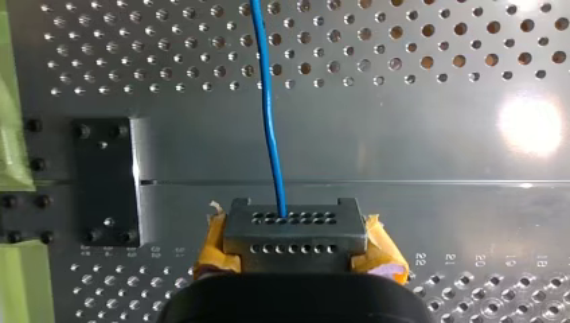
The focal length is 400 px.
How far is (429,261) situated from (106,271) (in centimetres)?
24.9

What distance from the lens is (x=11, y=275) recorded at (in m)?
0.340

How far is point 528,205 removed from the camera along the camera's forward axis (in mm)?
272

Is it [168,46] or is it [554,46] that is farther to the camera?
[168,46]

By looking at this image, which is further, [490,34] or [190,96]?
[190,96]

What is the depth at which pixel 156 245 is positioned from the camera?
0.317m

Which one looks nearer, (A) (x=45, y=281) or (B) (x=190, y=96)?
(B) (x=190, y=96)

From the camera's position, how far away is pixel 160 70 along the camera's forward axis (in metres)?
0.294

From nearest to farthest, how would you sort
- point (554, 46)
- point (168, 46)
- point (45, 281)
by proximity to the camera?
point (554, 46)
point (168, 46)
point (45, 281)

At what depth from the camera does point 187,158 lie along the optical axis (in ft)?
0.990

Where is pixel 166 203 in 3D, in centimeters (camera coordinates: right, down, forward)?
(-9.3, 2.4, 31.0)

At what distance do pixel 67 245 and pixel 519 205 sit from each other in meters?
0.339

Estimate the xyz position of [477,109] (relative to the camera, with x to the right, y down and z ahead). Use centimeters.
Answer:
(12.5, -4.2, 26.7)

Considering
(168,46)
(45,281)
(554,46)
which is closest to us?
(554,46)

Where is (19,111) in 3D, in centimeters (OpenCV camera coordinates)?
(-20.7, -4.8, 31.4)

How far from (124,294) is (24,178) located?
0.121 metres

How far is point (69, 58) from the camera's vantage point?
0.302 m

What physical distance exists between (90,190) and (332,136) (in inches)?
7.47

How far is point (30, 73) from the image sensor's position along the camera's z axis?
30.9 centimetres

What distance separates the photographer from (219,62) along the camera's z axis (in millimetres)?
286

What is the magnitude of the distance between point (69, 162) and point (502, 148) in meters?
0.315

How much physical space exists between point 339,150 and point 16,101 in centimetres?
25.0

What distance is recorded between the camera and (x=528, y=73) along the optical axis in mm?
259
